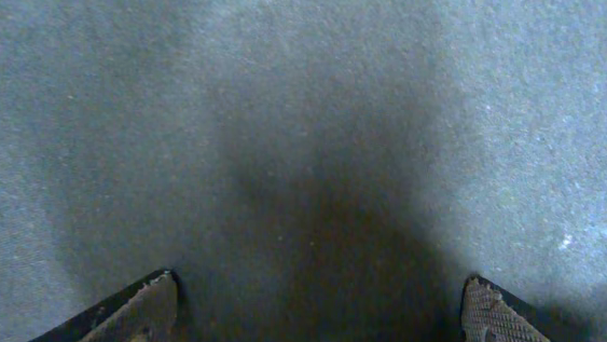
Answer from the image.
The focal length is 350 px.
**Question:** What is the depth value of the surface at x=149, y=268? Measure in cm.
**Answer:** Close to 10.2 centimeters.

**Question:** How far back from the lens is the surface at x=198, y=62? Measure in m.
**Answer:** I'd say 0.091 meters.

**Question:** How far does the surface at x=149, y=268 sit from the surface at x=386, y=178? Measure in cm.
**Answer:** About 7.1 centimeters.

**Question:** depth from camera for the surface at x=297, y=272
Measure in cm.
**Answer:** 9.8 centimeters, roughly.

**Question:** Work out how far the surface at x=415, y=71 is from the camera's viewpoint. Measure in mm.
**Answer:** That's 87 millimeters.

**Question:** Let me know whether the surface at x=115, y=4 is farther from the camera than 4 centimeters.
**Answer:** Yes.

